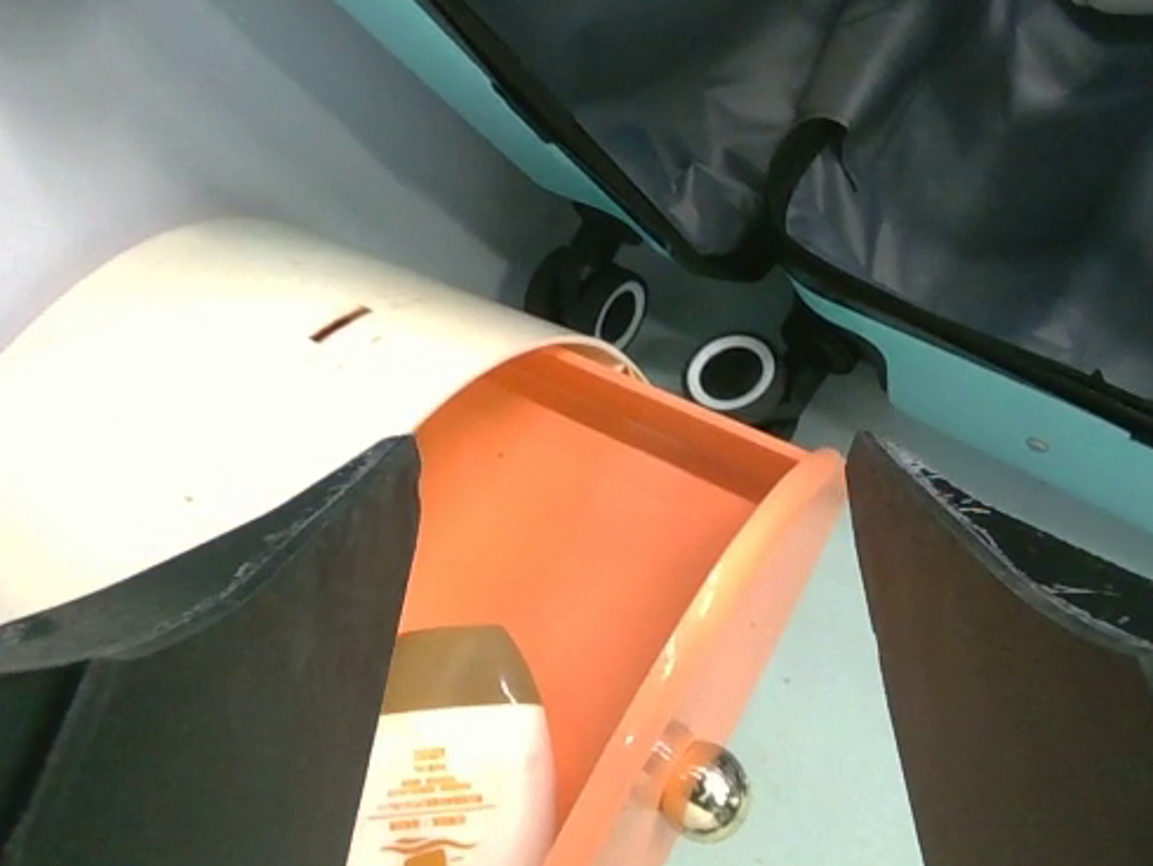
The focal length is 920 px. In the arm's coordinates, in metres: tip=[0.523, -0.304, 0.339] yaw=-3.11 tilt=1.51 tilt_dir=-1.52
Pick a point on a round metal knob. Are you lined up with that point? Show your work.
Round metal knob: at (702, 787)
Where the gripper would land, going straight down: (730, 627)
Offset right in the picture ≈ -0.013 m
Offset up in the picture ≈ -0.030 m
Picture right, in the arm's axes = (cos(yaw), sin(yaw)) = (cos(-3.11), sin(-3.11)) = (-1.000, -0.032)
Picture up, in the arm's axes = (-sin(yaw), cos(yaw)) = (0.032, -1.000)
Move = offset right × picture right + offset up × picture up = -0.013 × (-1.000, -0.032) + (-0.030) × (0.032, -1.000) = (0.012, 0.030) m
New position = tip + move = (0.523, -0.304) + (0.012, 0.030) = (0.535, -0.274) m
Distance to move = √(0.012² + 0.030²) = 0.032 m
Lined up (within 0.02 m)? 0.032 ≥ 0.02, so no
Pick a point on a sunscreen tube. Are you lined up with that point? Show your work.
Sunscreen tube: at (443, 784)
Where the gripper would land, going straight down: (730, 627)
Offset right in the picture ≈ -0.086 m
Offset up in the picture ≈ -0.024 m
Picture right, in the arm's axes = (cos(yaw), sin(yaw)) = (cos(-3.11), sin(-3.11)) = (-1.000, -0.032)
Picture up, in the arm's axes = (-sin(yaw), cos(yaw)) = (0.032, -1.000)
Move = offset right × picture right + offset up × picture up = -0.086 × (-1.000, -0.032) + (-0.024) × (0.032, -1.000) = (0.085, 0.027) m
New position = tip + move = (0.523, -0.304) + (0.085, 0.027) = (0.608, -0.277) m
Distance to move = √(0.085² + 0.027²) = 0.089 m
Lined up (within 0.02 m)? 0.089 ≥ 0.02, so no
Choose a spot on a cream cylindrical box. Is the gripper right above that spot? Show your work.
Cream cylindrical box: at (187, 382)
Where the gripper would land, going straight down: (730, 627)
Offset right in the picture ≈ -0.160 m
Offset up in the picture ≈ 0.084 m
Picture right, in the arm's axes = (cos(yaw), sin(yaw)) = (cos(-3.11), sin(-3.11)) = (-1.000, -0.032)
Picture up, in the arm's axes = (-sin(yaw), cos(yaw)) = (0.032, -1.000)
Move = offset right × picture right + offset up × picture up = -0.160 × (-1.000, -0.032) + 0.084 × (0.032, -1.000) = (0.163, -0.079) m
New position = tip + move = (0.523, -0.304) + (0.163, -0.079) = (0.686, -0.383) m
Distance to move = √(0.163² + (-0.079)²) = 0.181 m
Lined up (within 0.02 m)? 0.181 ≥ 0.02, so no
